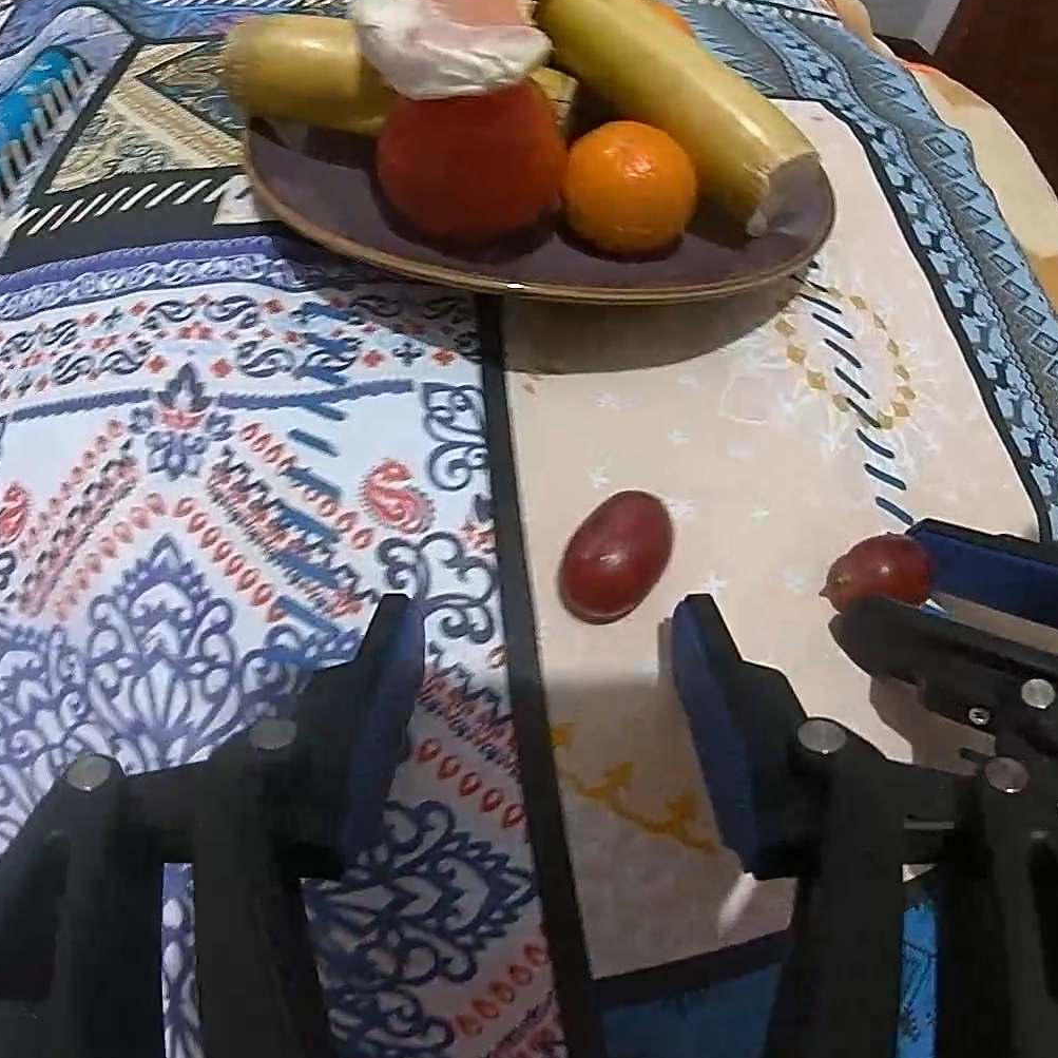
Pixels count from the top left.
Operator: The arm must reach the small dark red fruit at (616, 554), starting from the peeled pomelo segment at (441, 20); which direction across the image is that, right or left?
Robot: right
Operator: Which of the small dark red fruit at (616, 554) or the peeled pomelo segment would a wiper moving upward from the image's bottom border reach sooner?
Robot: the small dark red fruit
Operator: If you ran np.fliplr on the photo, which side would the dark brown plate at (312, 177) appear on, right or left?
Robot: right
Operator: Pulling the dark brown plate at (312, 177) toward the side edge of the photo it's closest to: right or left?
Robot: left
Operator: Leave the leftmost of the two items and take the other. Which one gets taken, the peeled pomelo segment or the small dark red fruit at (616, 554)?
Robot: the small dark red fruit
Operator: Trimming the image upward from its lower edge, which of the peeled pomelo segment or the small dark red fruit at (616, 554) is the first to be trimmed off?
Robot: the small dark red fruit
